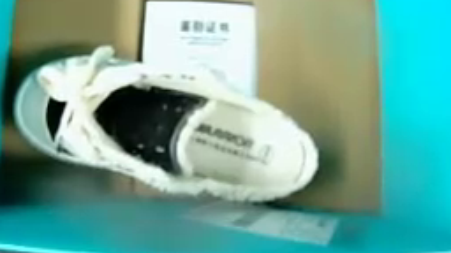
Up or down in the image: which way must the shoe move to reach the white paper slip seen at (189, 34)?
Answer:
up
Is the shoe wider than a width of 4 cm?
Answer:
yes
